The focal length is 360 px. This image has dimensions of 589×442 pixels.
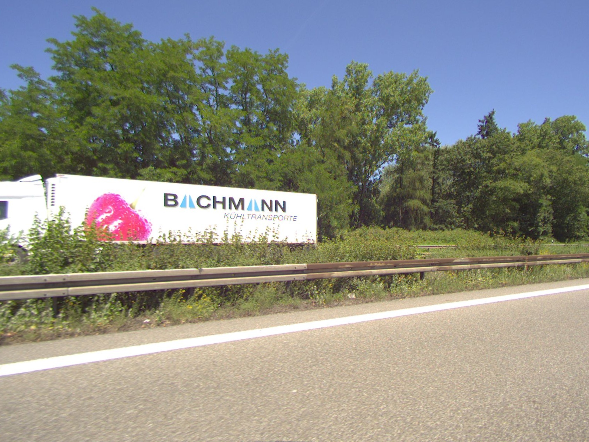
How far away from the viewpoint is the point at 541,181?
53.0 metres

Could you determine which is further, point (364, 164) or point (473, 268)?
point (364, 164)

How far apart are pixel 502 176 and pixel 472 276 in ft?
171

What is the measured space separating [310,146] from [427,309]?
32487 millimetres

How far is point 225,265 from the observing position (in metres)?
6.19

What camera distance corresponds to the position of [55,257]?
5.86 metres

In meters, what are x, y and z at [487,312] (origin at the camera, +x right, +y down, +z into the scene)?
(3.41, 1.55, 6.47)

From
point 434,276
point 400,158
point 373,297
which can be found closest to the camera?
point 373,297

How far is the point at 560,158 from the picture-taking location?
63.9 meters

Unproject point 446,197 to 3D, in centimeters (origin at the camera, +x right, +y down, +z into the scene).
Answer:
(2404, -355, 5785)

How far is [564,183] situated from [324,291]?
76174mm

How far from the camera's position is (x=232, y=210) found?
1945 cm

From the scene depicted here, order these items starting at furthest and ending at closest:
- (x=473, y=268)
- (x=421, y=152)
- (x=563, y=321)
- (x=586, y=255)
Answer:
(x=421, y=152)
(x=586, y=255)
(x=473, y=268)
(x=563, y=321)

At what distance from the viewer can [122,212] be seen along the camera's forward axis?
1657cm

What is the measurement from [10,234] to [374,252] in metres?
7.57

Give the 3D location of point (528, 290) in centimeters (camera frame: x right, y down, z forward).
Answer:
(568, 161, 891)

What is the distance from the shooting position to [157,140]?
28407 mm

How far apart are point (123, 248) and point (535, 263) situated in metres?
12.6

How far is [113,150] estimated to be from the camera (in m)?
27.2

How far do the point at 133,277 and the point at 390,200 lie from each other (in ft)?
212

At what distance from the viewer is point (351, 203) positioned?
36920 millimetres

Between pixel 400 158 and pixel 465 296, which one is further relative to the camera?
pixel 400 158
